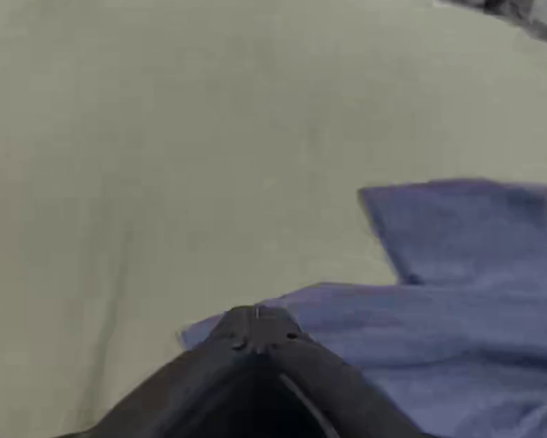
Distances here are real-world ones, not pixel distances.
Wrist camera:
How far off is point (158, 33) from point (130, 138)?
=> I'd say 8 inches.
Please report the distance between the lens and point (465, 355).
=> The depth is 10 inches.
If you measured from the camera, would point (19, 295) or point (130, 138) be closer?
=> That would be point (19, 295).
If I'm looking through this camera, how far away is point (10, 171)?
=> I'd say 11 inches.
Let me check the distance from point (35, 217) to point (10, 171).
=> Straight line: 2 inches.
